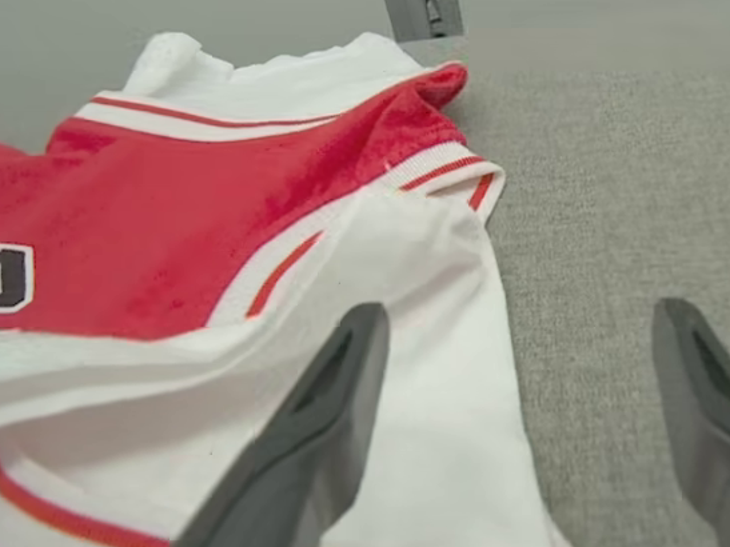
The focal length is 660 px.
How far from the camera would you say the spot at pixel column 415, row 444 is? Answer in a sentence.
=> The spot at pixel column 415, row 444 has a depth from the camera of 5.1 inches.
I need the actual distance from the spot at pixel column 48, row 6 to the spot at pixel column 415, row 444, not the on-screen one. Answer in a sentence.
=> Measured point to point, the spot at pixel column 48, row 6 and the spot at pixel column 415, row 444 are 23.6 inches apart.
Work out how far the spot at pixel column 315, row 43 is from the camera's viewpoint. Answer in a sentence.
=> The distance from the camera to the spot at pixel column 315, row 43 is 23.0 inches.
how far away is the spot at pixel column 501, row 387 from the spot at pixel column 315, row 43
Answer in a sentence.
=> The actual distance between the spot at pixel column 315, row 43 and the spot at pixel column 501, row 387 is close to 19.9 inches.
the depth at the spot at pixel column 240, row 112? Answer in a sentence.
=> Seen from the camera, the spot at pixel column 240, row 112 lies at a depth of 10.7 inches.
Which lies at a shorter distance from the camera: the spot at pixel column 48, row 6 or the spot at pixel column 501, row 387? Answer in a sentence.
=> Depth-wise, of the spot at pixel column 48, row 6 and the spot at pixel column 501, row 387, the nearer is the spot at pixel column 501, row 387.
